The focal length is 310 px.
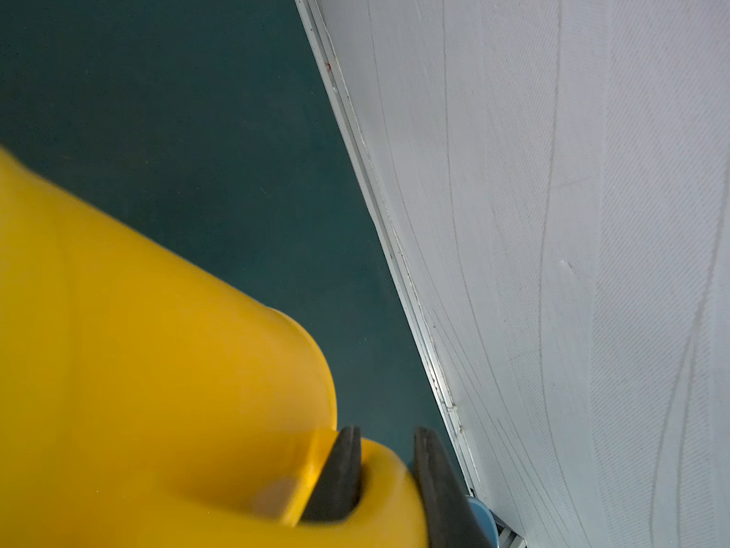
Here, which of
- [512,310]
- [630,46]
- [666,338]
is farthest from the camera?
[512,310]

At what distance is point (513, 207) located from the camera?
0.27 metres

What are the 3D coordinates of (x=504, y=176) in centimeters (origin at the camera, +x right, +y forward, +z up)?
(12.1, 26.6, 7.9)

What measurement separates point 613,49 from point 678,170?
0.261 ft

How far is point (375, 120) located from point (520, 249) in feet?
0.71

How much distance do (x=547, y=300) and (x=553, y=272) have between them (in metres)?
0.03

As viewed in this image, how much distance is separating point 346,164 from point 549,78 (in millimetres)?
191

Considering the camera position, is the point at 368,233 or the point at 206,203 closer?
the point at 206,203

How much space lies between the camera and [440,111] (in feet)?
0.97

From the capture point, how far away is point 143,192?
23.5cm

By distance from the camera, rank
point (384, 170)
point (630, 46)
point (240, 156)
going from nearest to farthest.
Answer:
1. point (630, 46)
2. point (240, 156)
3. point (384, 170)

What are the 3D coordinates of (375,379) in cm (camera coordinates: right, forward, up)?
(1.2, 32.2, -10.0)

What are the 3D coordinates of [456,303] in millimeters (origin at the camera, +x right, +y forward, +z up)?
(109, 365, -32)

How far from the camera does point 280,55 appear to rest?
0.30 meters

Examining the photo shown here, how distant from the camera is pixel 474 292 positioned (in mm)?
338

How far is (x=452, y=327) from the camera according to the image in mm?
385

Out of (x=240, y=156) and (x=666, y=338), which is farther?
(x=240, y=156)

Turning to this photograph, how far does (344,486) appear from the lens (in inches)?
2.71

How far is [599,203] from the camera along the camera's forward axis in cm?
21.5

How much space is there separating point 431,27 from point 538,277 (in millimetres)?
228

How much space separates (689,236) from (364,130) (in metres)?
0.32

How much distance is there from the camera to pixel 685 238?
0.18 meters

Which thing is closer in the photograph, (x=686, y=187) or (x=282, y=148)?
(x=686, y=187)
